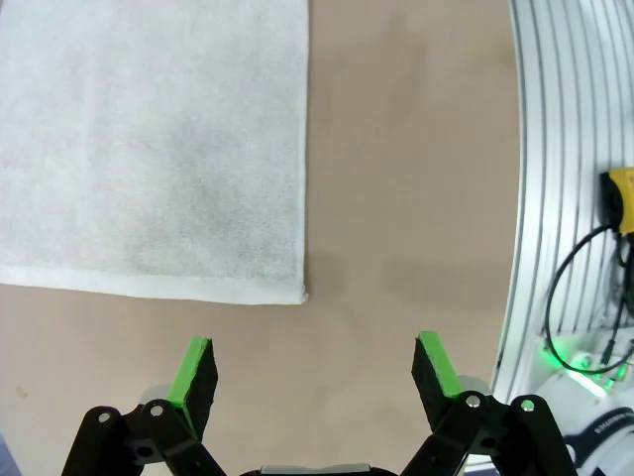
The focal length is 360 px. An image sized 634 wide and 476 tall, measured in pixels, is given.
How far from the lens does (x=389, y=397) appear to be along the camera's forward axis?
268mm

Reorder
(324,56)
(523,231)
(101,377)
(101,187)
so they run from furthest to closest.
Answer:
(523,231) → (101,377) → (101,187) → (324,56)

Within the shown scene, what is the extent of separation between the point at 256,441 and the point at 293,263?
16.7 centimetres

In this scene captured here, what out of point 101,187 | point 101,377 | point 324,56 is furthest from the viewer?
point 101,377

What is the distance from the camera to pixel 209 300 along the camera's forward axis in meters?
0.260

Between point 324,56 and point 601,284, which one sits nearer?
point 324,56

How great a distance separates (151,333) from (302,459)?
0.173 m

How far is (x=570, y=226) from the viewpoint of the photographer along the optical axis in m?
0.372

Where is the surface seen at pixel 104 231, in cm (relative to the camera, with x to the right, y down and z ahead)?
(-17.0, -1.0, 25.4)

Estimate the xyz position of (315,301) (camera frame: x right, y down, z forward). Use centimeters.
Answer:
(0.0, 4.2, 25.7)

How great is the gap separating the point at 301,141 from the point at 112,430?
206 mm

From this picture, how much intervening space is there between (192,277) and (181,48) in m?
0.175

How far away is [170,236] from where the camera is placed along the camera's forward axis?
0.252m

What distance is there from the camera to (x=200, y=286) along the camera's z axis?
10.15 inches

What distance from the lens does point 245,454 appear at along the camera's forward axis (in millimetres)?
284

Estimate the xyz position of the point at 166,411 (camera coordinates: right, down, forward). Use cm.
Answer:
(-4.2, 4.7, 8.8)

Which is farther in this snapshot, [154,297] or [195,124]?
[154,297]

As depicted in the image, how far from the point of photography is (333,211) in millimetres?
246

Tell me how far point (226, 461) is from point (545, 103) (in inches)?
20.62

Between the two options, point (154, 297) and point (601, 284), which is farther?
point (601, 284)

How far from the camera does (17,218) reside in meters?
0.256

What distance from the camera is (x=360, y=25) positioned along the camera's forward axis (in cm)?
22.3

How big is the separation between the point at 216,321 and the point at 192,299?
2.5 cm
